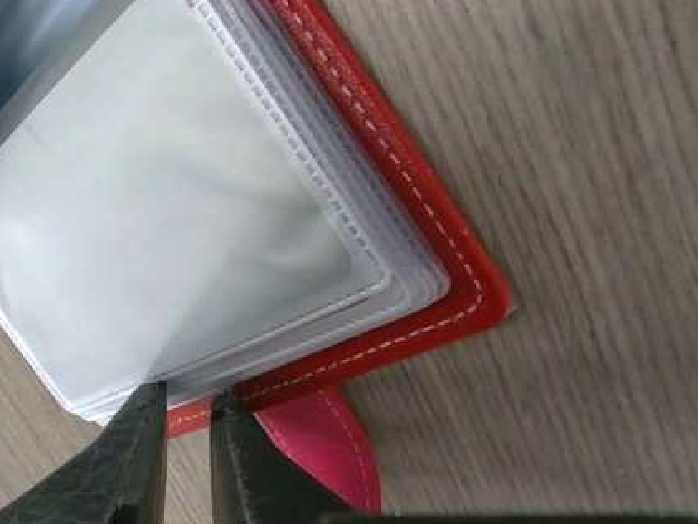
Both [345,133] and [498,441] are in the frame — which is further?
[498,441]

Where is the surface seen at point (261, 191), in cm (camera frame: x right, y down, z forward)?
(-1.3, -1.0, 10.7)

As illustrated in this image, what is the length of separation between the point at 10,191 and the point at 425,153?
0.076 metres

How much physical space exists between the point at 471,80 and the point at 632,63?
0.73 inches

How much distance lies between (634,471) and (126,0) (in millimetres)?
107

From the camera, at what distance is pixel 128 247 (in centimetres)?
12.2

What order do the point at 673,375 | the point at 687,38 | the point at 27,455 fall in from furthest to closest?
the point at 27,455 > the point at 673,375 > the point at 687,38

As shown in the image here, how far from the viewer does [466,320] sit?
0.382ft

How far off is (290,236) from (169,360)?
0.132ft

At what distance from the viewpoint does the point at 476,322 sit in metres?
0.116

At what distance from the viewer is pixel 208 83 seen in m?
0.101

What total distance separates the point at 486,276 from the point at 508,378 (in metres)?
0.021

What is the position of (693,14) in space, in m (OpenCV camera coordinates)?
(0.037, -0.027, 0.091)

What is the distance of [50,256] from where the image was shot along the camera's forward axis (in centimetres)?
13.1

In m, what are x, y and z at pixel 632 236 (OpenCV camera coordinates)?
(0.037, -0.003, 0.106)

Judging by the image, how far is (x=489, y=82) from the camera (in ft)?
0.334

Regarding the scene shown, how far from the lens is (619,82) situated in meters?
0.097

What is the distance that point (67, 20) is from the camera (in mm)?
109

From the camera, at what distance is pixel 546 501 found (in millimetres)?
135

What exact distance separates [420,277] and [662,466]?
51 mm

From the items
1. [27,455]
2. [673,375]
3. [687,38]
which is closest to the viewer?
[687,38]

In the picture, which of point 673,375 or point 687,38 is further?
point 673,375

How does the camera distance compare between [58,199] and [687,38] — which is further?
[58,199]
